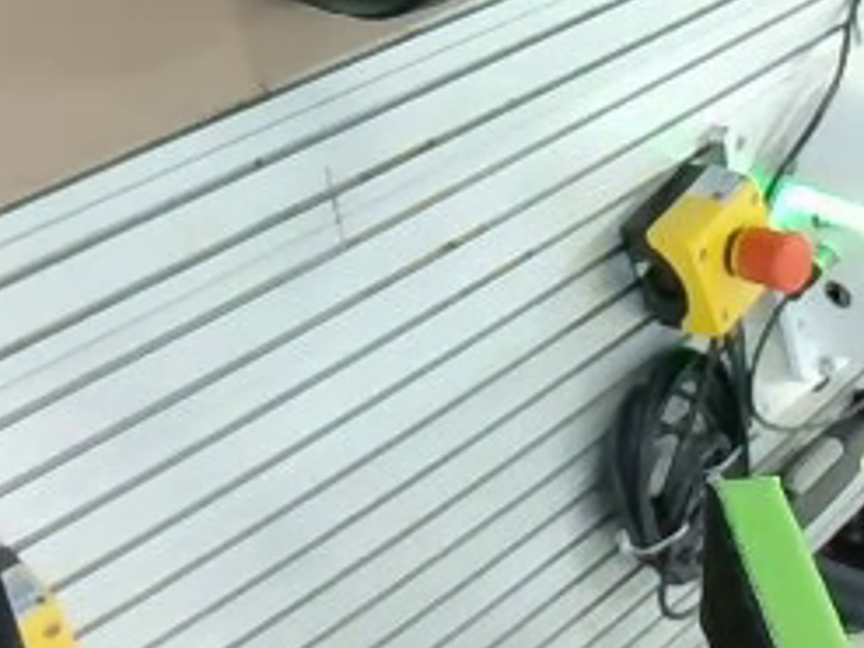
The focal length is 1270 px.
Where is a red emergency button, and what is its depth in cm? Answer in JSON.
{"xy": [774, 260], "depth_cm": 71.7}
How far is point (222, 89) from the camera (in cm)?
42.2
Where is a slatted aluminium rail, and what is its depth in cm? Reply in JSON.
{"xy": [278, 376], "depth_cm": 63.3}
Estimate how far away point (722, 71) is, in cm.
81.2
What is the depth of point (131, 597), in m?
0.60
